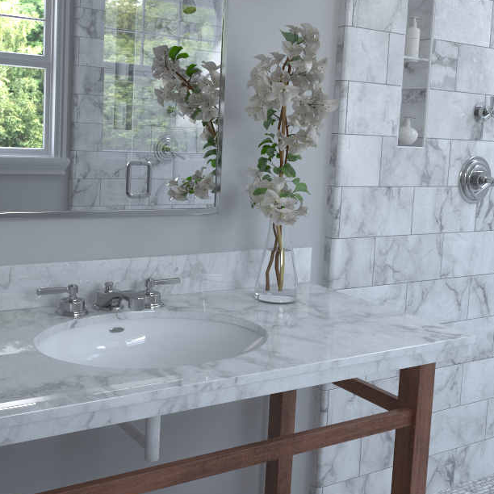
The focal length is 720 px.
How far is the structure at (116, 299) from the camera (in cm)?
177.5
